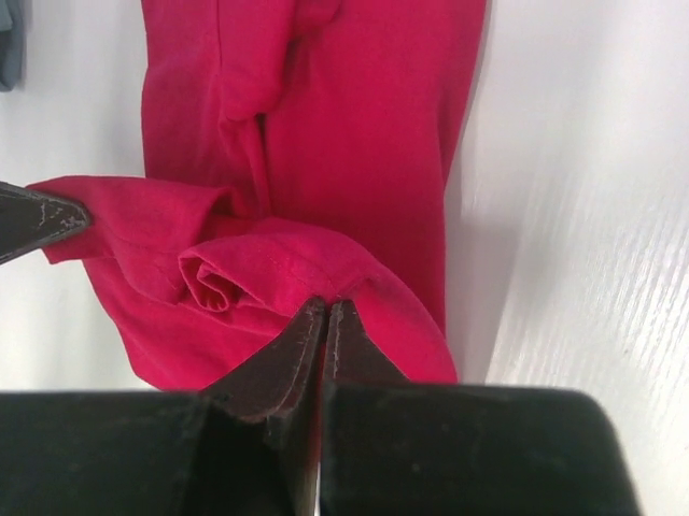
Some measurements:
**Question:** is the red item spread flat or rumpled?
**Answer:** Rumpled and partly folded

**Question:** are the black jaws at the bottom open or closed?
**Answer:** Closed

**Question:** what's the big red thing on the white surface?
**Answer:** A piece of red fabric

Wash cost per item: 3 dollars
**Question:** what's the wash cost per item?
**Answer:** The wash cost is 3 dollars per item.

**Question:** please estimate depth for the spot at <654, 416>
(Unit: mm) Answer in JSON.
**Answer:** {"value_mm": 185}

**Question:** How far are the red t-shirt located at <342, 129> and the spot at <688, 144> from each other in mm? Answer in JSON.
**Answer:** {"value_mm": 139}

